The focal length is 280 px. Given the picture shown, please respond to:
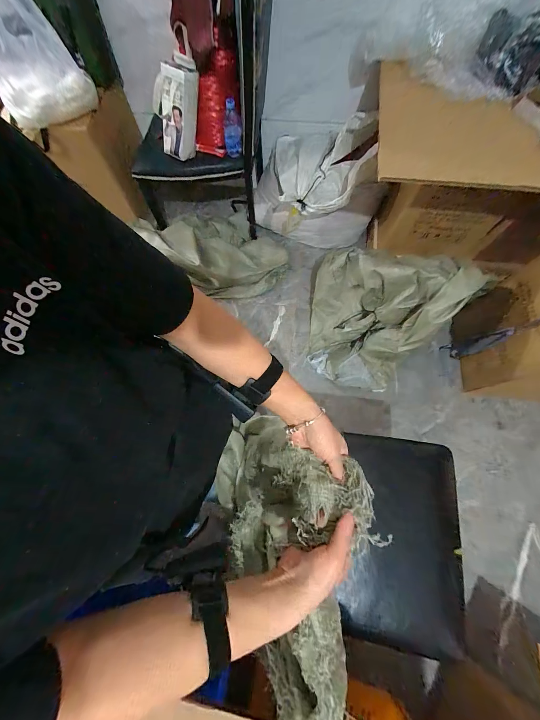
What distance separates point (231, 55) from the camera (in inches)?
31.39

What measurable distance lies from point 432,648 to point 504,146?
5.193 feet

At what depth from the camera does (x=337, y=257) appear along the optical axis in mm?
1199

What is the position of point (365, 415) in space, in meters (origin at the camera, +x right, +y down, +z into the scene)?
(0.420, 0.244, 1.288)

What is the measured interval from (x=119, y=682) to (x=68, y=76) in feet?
5.258

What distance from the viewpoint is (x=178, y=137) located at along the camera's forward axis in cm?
100.0

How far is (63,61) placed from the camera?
890 millimetres

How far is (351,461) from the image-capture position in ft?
1.244

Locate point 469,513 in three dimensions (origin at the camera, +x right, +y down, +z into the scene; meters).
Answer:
(0.794, 0.610, 1.195)

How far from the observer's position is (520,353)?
1.037m

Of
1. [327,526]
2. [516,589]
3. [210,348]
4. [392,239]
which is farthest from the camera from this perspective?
[392,239]

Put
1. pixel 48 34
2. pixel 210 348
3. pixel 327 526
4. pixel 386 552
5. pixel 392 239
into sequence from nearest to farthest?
pixel 210 348 → pixel 327 526 → pixel 386 552 → pixel 48 34 → pixel 392 239

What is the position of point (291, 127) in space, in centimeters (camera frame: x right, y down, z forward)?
(8.8, -102.6, 118.4)

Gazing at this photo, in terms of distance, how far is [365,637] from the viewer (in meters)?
0.676

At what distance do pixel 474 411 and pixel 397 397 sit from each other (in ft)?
1.165

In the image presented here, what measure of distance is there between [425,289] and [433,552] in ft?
2.550

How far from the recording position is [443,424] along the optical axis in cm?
123.0

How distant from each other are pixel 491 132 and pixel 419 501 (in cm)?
129.5

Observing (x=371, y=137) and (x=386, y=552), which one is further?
(x=371, y=137)

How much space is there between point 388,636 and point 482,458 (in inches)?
35.27

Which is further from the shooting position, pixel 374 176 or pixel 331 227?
pixel 331 227

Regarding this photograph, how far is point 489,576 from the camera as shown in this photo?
1114 mm

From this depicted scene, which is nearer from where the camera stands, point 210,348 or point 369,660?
point 210,348
